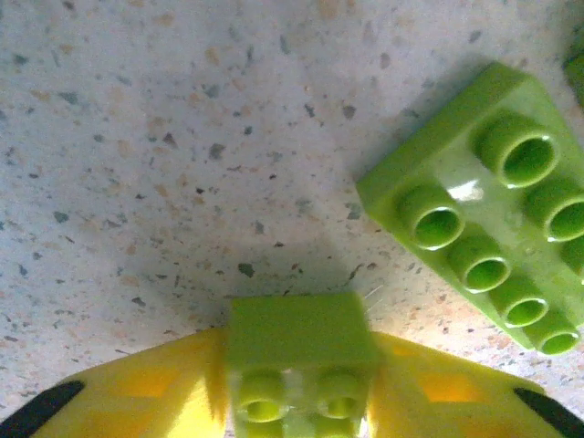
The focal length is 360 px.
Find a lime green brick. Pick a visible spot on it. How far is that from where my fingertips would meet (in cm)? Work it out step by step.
Where the fingertips would meet: pixel (296, 349), depth ≈ 9.3 cm
Lime green brick: pixel (303, 353), depth ≈ 7.2 cm
Forward = object depth - fingertip depth = 7.2 - 9.3 = -2.1 cm
Right of the fingertips ≈ 0.1 cm
Down from the fingertips ≈ -0.7 cm
Distance = √(forward² + right² + down²) = √((-2.1)² + 0.1² + (-0.7)²) = 2.2 cm
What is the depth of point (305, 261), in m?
0.079
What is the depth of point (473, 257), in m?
0.062
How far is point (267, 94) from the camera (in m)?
0.058
